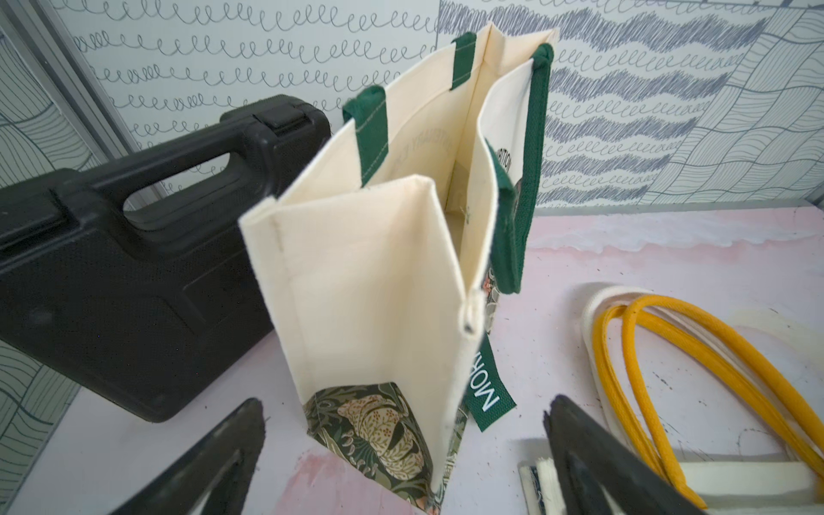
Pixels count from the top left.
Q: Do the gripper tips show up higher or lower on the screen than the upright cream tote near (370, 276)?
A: The gripper tips are lower in the picture.
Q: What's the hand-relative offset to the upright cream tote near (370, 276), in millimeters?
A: The end effector reaches the upright cream tote near (370, 276) with its fingertips after moving 15 millimetres left, 26 millimetres up and 39 millimetres forward.
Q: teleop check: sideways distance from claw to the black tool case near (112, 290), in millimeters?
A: The left/right displacement of the black tool case near (112, 290) relative to the tool tip is 174 millimetres left.
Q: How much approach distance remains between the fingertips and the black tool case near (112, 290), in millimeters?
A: Depth-wise, along the approach, the black tool case near (112, 290) lies in front of the fingers by 80 millimetres.
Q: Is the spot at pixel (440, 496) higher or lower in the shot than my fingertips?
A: The spot at pixel (440, 496) is lower in the shot.
